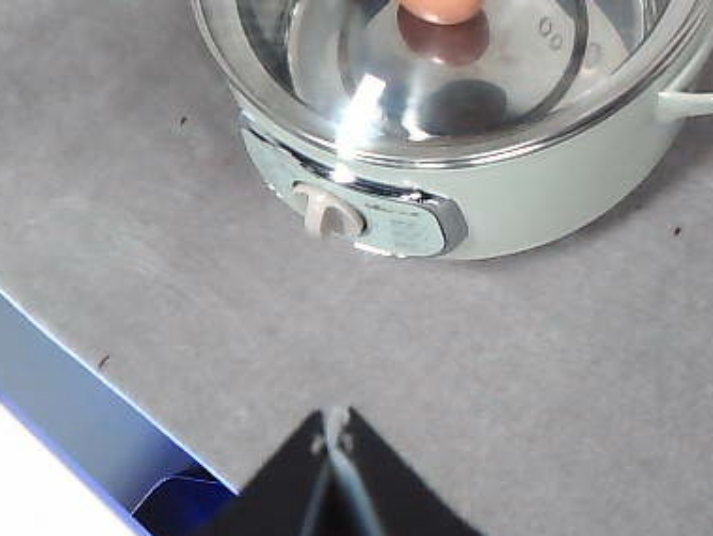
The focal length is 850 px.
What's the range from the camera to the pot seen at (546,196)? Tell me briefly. Somewhere near 38.3cm.
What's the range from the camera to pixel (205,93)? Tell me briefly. Somewhere near 53.9cm.
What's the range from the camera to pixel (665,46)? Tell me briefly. Somewhere near 34.7cm.
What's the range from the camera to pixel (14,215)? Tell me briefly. Somewhere near 53.4cm.
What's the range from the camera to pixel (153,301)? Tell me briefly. Somewhere near 50.0cm.
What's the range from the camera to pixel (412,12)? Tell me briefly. Somewhere near 46.9cm.
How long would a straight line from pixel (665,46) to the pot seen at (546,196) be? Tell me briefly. About 7.8cm, straight-line.
